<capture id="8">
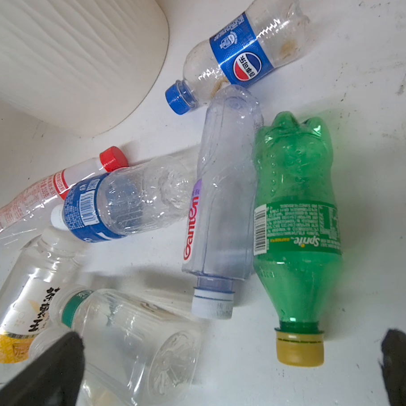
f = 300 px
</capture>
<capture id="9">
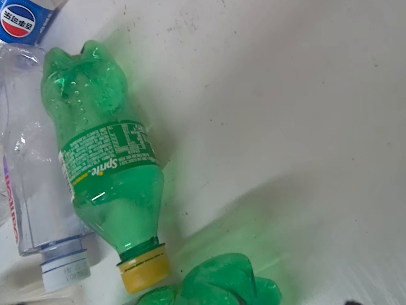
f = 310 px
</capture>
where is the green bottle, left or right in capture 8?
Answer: right
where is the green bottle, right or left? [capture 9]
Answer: left
